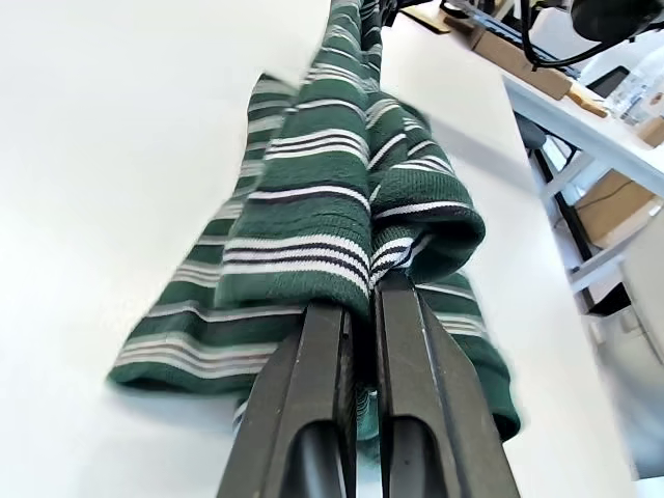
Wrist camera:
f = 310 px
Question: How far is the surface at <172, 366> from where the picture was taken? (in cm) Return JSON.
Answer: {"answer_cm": 11.5}

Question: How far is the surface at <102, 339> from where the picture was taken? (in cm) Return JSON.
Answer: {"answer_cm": 12.1}

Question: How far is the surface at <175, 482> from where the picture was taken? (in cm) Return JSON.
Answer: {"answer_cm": 10.8}

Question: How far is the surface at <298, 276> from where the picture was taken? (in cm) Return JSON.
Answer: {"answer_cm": 7.8}

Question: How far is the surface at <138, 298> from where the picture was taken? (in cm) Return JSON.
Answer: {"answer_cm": 13.7}

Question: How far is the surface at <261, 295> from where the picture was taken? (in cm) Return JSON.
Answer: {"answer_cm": 7.8}

